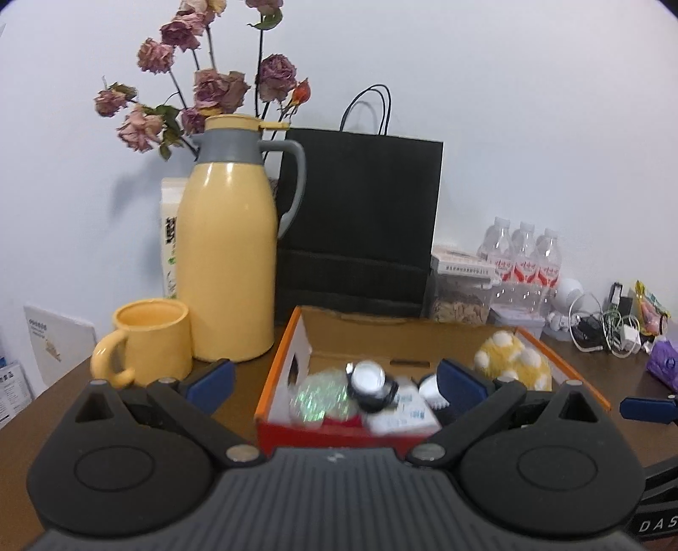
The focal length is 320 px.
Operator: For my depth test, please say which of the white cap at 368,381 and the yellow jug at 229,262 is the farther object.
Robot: yellow jug
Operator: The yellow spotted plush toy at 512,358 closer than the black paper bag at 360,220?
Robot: Yes
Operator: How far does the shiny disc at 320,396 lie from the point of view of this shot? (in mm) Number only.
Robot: 263
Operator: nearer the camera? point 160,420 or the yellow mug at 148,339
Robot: point 160,420
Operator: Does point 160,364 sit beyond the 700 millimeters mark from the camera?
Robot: No
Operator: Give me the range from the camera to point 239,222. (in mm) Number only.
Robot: 354
